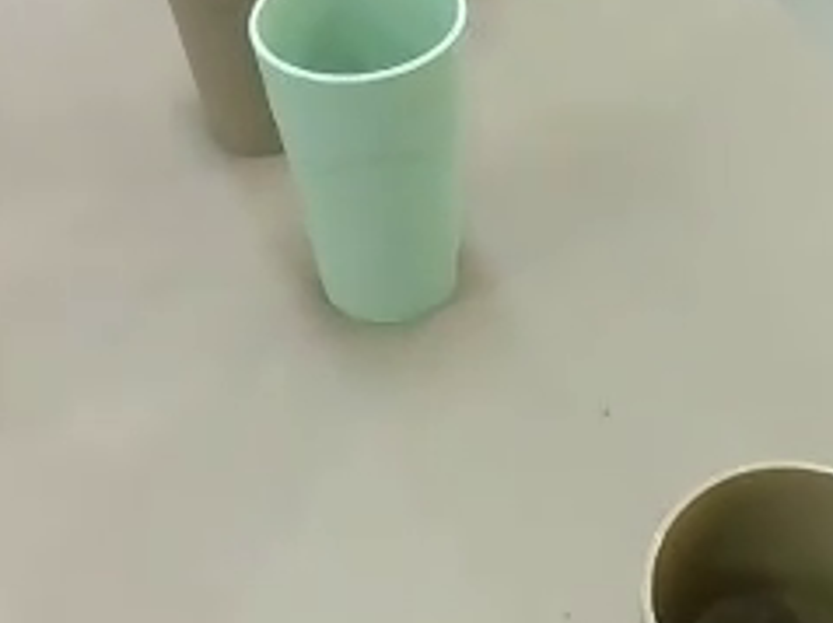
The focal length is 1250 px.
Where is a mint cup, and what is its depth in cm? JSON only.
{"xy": [351, 29], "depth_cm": 54.4}
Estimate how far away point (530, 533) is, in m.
0.532
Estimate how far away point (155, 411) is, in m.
0.585
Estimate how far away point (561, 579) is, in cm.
51.8
